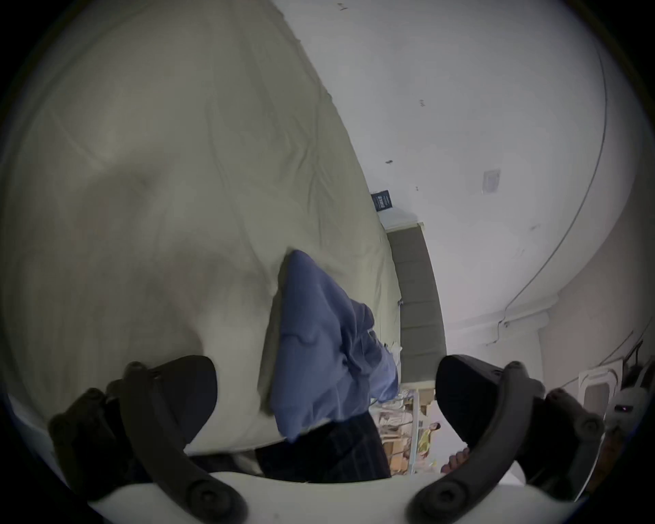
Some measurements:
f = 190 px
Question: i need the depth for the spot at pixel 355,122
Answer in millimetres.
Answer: ~886 mm.

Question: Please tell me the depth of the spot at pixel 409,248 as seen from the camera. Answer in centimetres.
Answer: ~136.1 cm.

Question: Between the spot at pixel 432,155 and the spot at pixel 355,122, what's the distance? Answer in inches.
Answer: ~20.3 in.

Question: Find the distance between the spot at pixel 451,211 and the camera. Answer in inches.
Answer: ~51.9 in.

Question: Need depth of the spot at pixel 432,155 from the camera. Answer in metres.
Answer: ~0.979 m.

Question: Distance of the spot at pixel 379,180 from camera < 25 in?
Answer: No.

